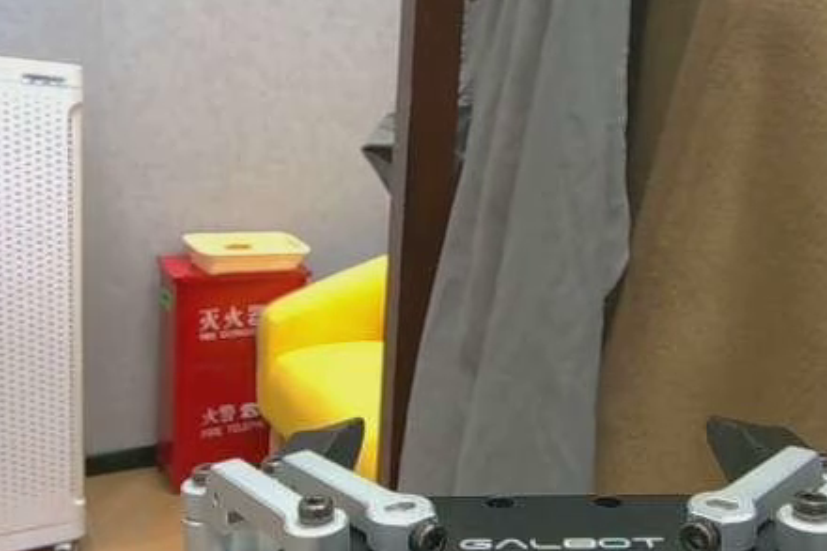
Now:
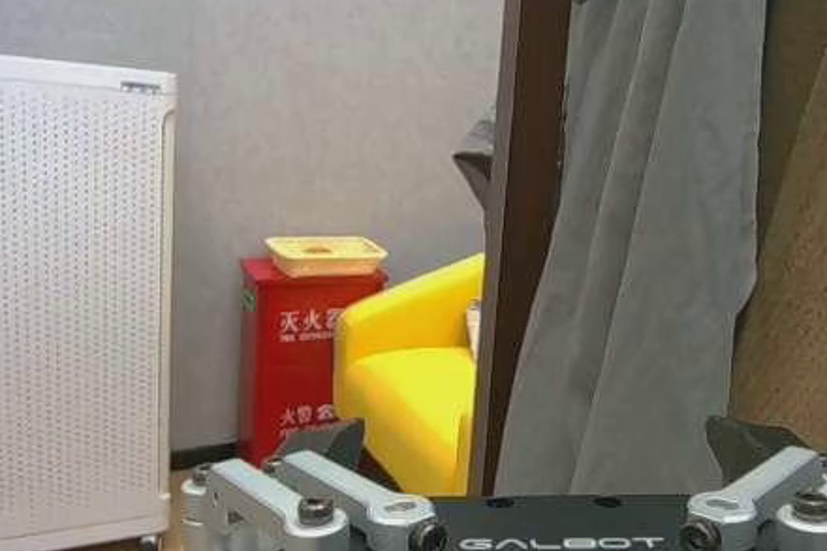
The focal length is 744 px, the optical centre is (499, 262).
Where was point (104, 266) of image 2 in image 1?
[8, 265]
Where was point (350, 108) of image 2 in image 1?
[269, 101]
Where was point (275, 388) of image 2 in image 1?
[196, 387]
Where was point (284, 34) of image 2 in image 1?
[198, 26]
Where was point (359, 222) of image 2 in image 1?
[281, 217]
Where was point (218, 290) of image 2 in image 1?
[134, 289]
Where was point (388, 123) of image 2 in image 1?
[308, 116]
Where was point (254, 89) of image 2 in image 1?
[168, 82]
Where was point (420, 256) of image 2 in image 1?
[344, 251]
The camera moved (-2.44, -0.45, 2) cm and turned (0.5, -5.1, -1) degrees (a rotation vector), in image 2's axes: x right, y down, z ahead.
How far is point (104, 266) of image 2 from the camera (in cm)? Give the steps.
In image 1: (8, 265)
Lens distortion: small
Without the rotation = (8, 265) rotated by (-0.5, 5.1, 1) degrees = (98, 264)
Disparity in x = 98 - 104 = -6 px, too small to triangulate
Estimated depth ≈ 144.1 cm
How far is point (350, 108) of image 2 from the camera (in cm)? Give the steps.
In image 1: (269, 101)
Lens distortion: small
Without the rotation = (269, 101) rotated by (-0.5, 5.1, 1) degrees = (343, 108)
Disparity in x = 343 - 350 = -7 px, too small to triangulate
Estimated depth ≈ 201.6 cm
